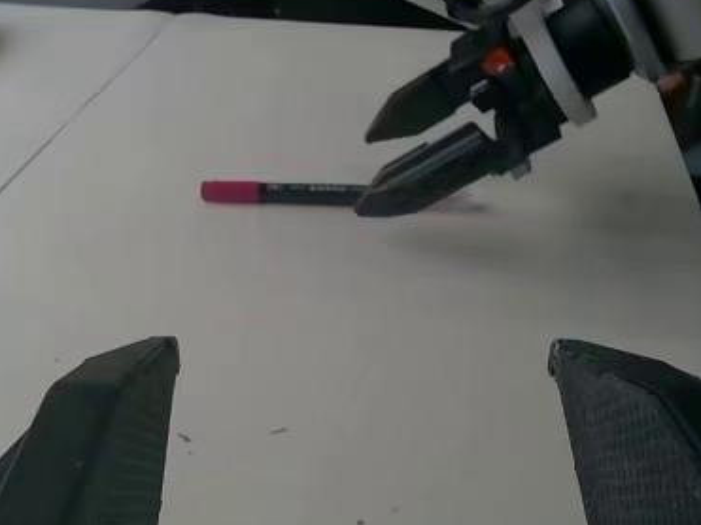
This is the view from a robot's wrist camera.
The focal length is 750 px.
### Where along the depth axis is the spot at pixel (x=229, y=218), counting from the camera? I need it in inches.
roughly 14.9 inches

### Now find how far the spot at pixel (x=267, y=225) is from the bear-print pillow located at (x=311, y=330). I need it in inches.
can't see any bear-print pillow

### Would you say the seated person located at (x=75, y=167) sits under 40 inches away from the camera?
no seated person visible

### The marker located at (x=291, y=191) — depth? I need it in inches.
roughly 15.3 inches

